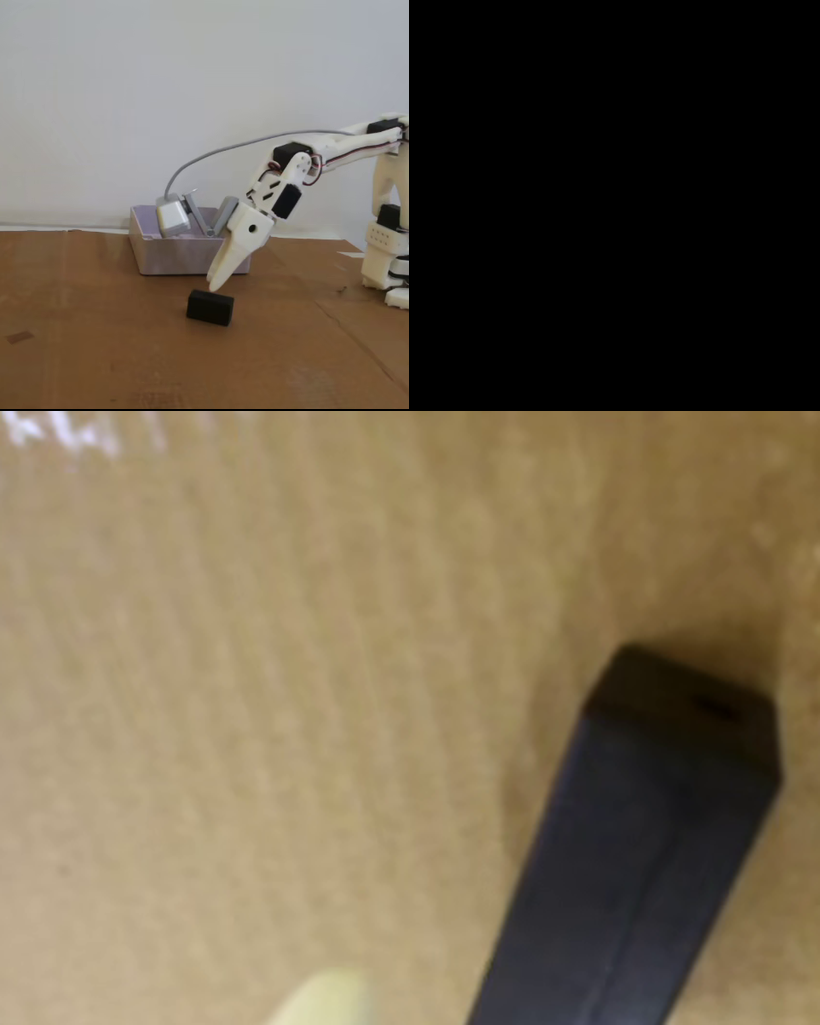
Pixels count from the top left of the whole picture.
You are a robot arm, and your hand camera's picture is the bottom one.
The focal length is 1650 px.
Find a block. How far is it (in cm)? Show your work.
Pixel: (623, 883)
Edge pixels: (531, 853), (712, 926)
Apparent size = sqrt((712 - 531)^2 + (926 - 853)^2) = 195 px
True size: about 1.5 cm
Depth = focal length * true size / apparent size = 1650 * 1.5 / 195 = 12.7 cm
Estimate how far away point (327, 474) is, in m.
0.13
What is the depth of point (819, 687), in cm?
13.4
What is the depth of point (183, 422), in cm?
13.2
